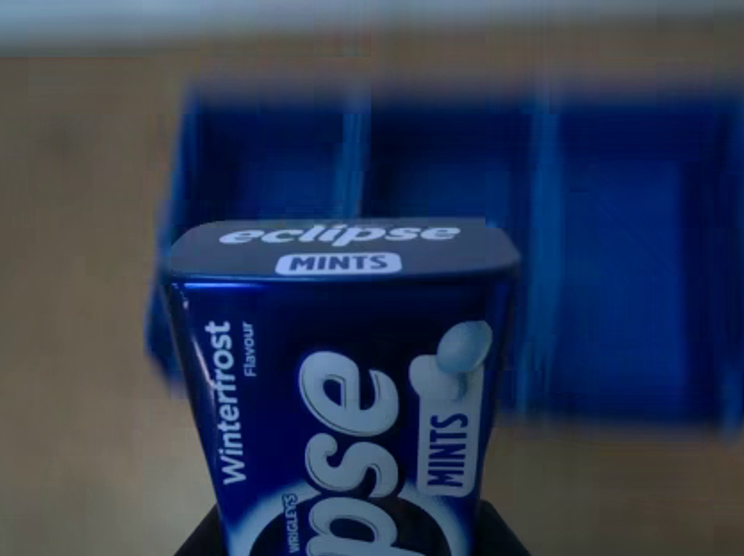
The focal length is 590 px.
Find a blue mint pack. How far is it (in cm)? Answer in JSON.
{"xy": [341, 319], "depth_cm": 5.9}
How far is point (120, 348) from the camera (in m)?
0.386
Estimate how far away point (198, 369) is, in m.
0.063
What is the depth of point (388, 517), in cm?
6.7
